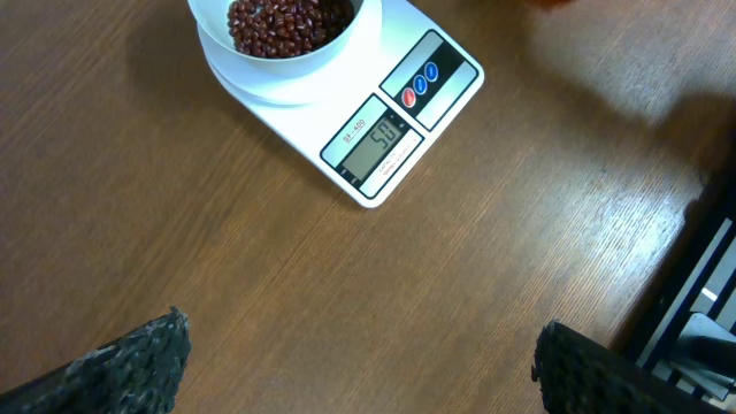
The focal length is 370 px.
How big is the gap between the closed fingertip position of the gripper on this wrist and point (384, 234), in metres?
0.21

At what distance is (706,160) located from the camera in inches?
12.67

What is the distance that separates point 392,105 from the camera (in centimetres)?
29.9

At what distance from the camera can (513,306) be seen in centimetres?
30.2

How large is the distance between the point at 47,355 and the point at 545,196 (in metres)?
0.42

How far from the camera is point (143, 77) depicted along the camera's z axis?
31.9cm

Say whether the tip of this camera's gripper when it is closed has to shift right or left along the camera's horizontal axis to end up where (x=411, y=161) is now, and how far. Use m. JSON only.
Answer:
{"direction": "right", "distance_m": 0.035}

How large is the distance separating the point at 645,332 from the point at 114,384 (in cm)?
35.2

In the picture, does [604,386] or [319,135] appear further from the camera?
[319,135]

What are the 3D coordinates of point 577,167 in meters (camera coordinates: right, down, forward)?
(0.179, -0.035, 0.318)

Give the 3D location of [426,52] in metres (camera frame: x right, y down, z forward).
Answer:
(0.047, -0.127, 0.305)

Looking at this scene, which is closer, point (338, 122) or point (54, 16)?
point (338, 122)

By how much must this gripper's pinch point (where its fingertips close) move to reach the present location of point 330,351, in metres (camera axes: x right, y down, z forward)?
(-0.029, 0.079, 0.199)

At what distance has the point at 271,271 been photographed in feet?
0.99

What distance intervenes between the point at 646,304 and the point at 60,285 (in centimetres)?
47.8

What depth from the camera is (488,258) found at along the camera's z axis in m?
0.31

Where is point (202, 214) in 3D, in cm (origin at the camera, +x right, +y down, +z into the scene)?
(-13.6, 0.5, 30.5)

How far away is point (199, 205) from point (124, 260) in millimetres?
74

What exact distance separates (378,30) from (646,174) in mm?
259

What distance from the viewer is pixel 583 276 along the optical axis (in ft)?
1.01

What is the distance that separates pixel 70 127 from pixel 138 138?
0.193 feet

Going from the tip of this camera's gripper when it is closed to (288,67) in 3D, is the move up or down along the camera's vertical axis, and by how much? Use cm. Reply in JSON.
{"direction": "up", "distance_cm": 12.8}

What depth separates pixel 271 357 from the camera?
0.29 meters

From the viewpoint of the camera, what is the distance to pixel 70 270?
29.7cm

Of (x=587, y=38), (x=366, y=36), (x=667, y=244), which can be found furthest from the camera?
(x=587, y=38)

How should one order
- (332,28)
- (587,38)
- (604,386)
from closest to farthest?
(604,386) < (332,28) < (587,38)

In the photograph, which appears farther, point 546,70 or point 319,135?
point 546,70
